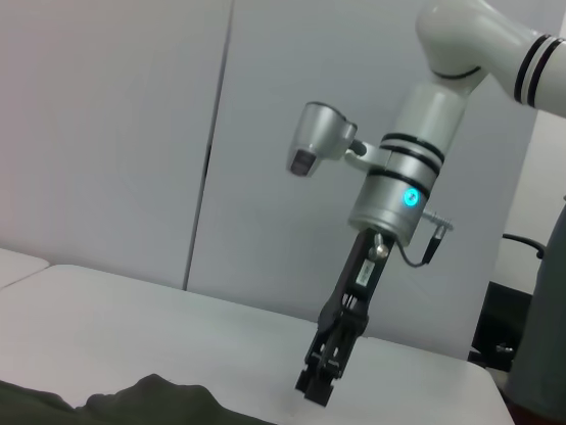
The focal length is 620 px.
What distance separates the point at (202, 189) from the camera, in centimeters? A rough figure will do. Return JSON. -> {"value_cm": 82}
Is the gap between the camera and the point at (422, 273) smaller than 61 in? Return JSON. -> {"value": true}
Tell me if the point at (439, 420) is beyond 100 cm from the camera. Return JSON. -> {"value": false}
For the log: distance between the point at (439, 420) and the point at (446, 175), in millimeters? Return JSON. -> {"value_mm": 309}
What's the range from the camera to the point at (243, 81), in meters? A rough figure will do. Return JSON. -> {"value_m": 0.80}
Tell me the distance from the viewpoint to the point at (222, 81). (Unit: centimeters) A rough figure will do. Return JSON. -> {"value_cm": 80}
